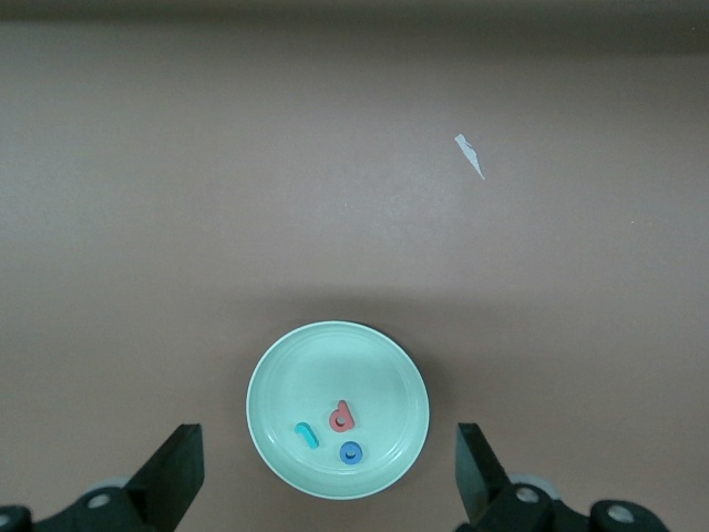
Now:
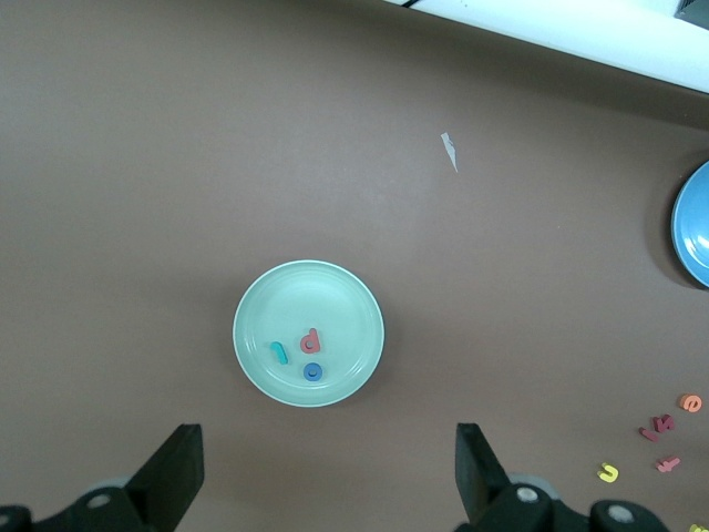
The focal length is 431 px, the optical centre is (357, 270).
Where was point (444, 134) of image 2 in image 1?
[459, 136]
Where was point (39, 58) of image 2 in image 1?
out of view
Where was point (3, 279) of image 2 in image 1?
[1, 396]
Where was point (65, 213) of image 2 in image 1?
[50, 313]
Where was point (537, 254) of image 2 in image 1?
[610, 261]
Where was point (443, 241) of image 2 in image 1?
[482, 267]
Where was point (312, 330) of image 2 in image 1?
[342, 403]
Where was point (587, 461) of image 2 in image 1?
out of view
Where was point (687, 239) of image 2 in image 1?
out of view
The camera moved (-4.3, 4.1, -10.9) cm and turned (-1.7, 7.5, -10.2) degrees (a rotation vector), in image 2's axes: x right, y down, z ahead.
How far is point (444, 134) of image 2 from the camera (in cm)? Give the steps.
In image 1: (459, 136)
Lens distortion: small
With the camera's turn undone = (459, 136) rotated by (1.7, -7.5, 10.2) degrees = (424, 140)
Parallax in x = 424 - 444 = -20 px
Pixels from centre = 424 - 357 = 67 px
Depth = (focal length · move right - pixels from centre · move ahead) / parallax = (431 · (-4.3) - 67 · (-10.9)) / (-20) = (-1853.3 - (-730.3)) / (-20) = -1123 / (-20) = 56.1 cm
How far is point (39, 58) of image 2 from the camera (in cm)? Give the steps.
In image 1: out of view, so can't triangulate
Depth by eye ≈ 54.3 cm
